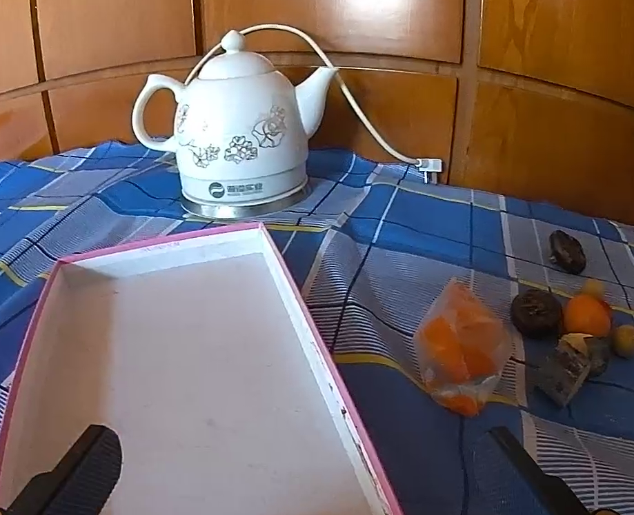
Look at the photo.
Q: Do you think pixel <201, 298> or pixel <391, 425> is closer to the camera?
A) pixel <391, 425> B) pixel <201, 298>
A: A
Q: What depth would a depth sensor at the camera report for pixel <279, 289>?
A) 32 centimeters B) 19 centimeters
A: A
Q: Estimate the depth separation of pixel <56, 29> relative to pixel <526, 256>.
A) 32 centimeters B) 13 centimeters C) 21 centimeters
A: C
Q: Between pixel <4, 260> and pixel <461, 394>, what's closest to the camera?
A) pixel <461, 394> B) pixel <4, 260>
A: A
Q: How far is pixel <391, 425> from pixel <56, 29>?
A) 40 centimeters B) 19 centimeters C) 181 centimeters D) 85 centimeters
A: D
